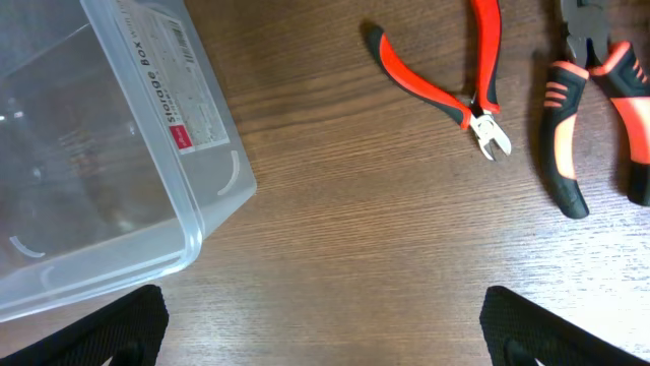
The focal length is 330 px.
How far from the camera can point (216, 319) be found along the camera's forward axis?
298 millimetres

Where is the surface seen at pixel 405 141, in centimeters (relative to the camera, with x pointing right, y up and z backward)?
(5.6, 2.7, -22.0)

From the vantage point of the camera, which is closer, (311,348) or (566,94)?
(566,94)

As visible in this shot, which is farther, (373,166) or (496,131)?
(373,166)

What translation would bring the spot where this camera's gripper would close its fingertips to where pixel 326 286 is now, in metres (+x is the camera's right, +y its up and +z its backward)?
(0.004, -0.048, -0.168)

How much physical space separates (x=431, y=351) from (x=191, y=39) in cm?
28.6

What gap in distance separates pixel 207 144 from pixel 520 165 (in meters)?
0.192

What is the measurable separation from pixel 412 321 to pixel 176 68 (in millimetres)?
239

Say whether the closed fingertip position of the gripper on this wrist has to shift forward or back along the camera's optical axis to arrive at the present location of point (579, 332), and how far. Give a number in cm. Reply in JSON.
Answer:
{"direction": "back", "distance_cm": 2.9}

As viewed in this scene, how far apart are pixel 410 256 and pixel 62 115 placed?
0.309 meters

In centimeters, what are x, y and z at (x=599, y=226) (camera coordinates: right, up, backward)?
(17.5, -2.8, -20.5)

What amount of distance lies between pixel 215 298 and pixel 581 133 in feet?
0.980

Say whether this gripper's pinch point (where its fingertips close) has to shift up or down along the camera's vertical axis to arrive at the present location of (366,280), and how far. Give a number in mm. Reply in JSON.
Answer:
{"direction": "down", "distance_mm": 40}

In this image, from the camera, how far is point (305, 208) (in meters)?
0.249

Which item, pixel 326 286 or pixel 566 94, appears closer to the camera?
pixel 566 94

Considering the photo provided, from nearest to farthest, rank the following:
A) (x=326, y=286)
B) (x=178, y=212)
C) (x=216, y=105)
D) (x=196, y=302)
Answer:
(x=178, y=212) → (x=216, y=105) → (x=326, y=286) → (x=196, y=302)

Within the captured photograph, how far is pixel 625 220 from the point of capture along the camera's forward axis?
0.201m

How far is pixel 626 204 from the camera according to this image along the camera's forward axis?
0.199 metres

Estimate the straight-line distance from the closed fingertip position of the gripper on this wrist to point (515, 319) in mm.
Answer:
50

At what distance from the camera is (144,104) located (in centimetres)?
14.5

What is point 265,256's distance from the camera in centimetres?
26.8

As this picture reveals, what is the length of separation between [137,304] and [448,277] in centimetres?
21.0

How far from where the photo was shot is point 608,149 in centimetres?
19.4

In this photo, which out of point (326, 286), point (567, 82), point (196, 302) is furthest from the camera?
point (196, 302)

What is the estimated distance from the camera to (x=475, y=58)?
0.197 metres

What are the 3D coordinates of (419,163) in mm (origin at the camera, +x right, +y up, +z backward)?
(66, 13, -221)

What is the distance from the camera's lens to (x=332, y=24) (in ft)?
0.691
